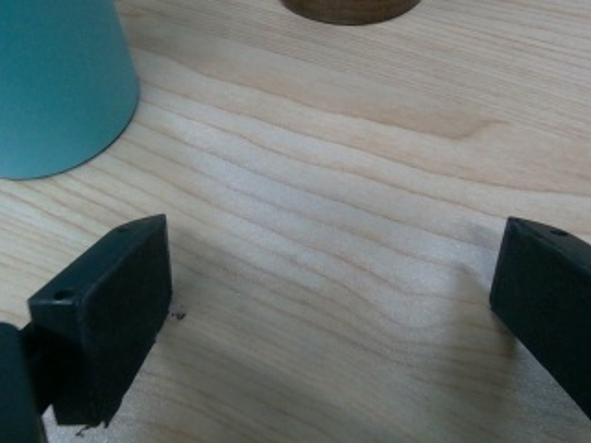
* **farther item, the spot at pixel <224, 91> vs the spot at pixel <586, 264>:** spot at pixel <224, 91>
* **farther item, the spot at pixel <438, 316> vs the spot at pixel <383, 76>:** spot at pixel <383, 76>
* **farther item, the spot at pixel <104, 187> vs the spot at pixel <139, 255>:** spot at pixel <104, 187>
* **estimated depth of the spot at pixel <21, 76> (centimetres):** 9.0
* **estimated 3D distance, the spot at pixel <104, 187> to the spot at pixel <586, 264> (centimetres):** 11.7
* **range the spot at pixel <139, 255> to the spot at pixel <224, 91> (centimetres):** 7.8
